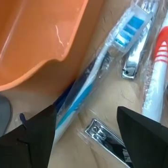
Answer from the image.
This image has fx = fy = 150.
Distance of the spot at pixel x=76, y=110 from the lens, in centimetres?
14.6
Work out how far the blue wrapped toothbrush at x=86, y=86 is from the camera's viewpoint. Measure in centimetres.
14.6
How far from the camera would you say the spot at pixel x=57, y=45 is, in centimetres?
17.1
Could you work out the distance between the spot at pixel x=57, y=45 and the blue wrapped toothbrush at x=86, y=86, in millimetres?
62
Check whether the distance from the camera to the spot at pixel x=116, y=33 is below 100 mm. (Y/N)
N
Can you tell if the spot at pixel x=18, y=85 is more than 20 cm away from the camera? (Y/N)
N
